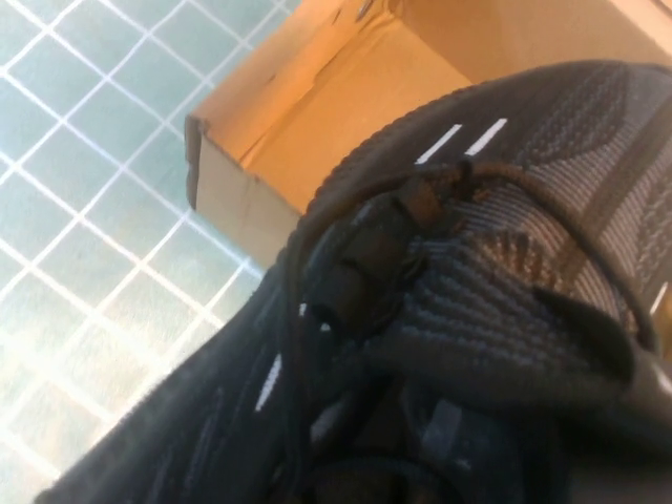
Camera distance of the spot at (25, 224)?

Its depth is about 39.8 centimeters.

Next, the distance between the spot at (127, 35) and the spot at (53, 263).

Approximately 16.7 centimeters.

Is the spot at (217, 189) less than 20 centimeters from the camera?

No

